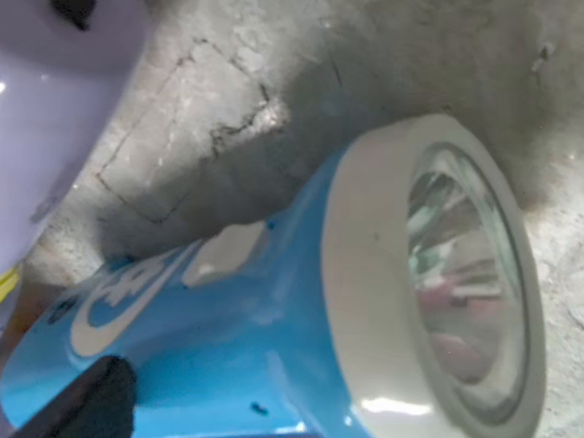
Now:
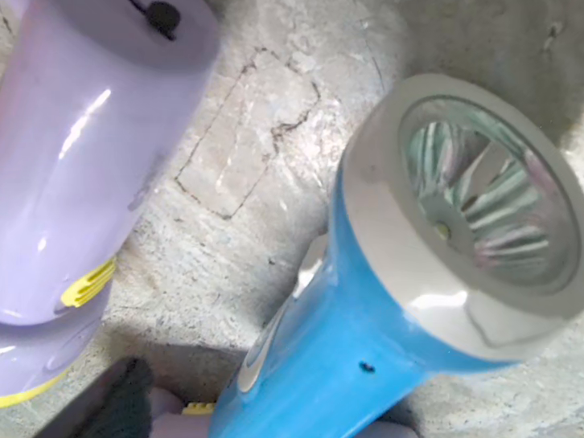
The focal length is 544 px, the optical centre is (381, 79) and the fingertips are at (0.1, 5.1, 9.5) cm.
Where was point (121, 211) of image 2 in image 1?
[21, 224]
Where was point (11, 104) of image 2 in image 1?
out of view
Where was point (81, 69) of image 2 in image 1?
out of view
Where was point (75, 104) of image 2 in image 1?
out of view
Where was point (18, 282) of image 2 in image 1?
out of view
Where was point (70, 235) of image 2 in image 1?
out of view
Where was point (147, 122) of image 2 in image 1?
[50, 129]
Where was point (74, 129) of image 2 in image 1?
out of view
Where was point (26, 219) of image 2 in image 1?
out of view
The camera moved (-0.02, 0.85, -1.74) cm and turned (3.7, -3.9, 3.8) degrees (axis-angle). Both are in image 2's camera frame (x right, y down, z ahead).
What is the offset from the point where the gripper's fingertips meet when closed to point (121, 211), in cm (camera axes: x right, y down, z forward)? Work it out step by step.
Same point in image 1: (21, 224)
Lens distortion: small
With the camera's turn undone = (21, 224) rotated by (-3.7, 3.9, -3.8) degrees = (77, 278)
Shift in y = 278 - 211 = 67 px
Pixels from centre = 278 - 79 = 199 px
Depth = (focal length × move down - pixels from centre × move ahead) / shift = (544 × 0.85 - 199 × (-1.74)) / 67 = (462.4 - (-346.26)) / 67 = 808.66 / 67 = 12.1 cm
Right of the camera = (x - centre x) × depth / focal length = (121 - 381) × 12.1 / 544 = -5.8 cm
Down from the camera = (y - centre y) × depth / focal length = (211 - 79) × 12.1 / 544 = 2.9 cm
Offset = (right, down, depth) - fingertips = (-5.8, 2.9, 12.1) - (0.1, 5.1, 9.5) = (-5.9, -2.2, 2.6) cm
Would the fingertips close on that exact spot? no
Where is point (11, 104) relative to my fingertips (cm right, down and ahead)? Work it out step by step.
Same point in image 1: out of view, so can't triangulate
Depth ≈ 10.5 cm
Right of the camera = (x - centre x) × depth / focal length = (11 - 381) × 10.5 / 544 = -7.1 cm
Down from the camera = (y - centre y) × depth / focal length = (104 - 79) × 10.5 / 544 = 0.5 cm
Offset = (right, down, depth) - fingertips = (-7.1, 0.5, 10.5) - (0.1, 5.1, 9.5) = (-7.2, -4.6, 1.0) cm
Would the fingertips close on that exact spot? no
